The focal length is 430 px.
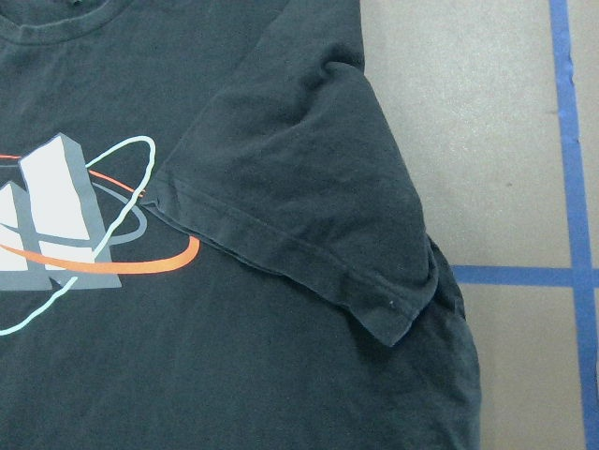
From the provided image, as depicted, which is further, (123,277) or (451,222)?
(123,277)

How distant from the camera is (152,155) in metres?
0.293

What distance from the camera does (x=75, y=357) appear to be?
26.7 cm

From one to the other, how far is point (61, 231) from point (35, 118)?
0.309 ft

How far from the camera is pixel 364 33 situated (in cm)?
28.7

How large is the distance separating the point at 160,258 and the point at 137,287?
2.3 cm

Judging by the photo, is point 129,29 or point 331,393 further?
point 129,29

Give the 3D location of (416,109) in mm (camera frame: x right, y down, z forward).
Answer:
(72, -70, 267)

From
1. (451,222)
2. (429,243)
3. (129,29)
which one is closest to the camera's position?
(429,243)

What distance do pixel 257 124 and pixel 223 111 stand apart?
0.029 meters

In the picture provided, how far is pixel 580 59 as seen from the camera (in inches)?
10.07

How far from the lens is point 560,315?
8.83 inches

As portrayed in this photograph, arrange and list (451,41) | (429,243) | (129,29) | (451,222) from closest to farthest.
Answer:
(429,243) < (451,222) < (451,41) < (129,29)

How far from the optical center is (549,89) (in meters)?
0.255

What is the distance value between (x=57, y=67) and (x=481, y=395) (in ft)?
1.185

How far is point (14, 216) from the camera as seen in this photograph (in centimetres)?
30.4

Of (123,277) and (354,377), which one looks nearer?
(354,377)

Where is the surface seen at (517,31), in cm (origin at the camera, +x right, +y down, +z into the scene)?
(13.4, -11.9, 26.8)

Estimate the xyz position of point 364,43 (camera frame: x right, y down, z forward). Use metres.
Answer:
(0.042, -0.118, 0.285)

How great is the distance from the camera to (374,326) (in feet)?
0.714

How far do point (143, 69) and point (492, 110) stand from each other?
0.238 metres

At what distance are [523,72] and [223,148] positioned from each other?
0.188 metres

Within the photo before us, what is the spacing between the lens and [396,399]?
0.223m
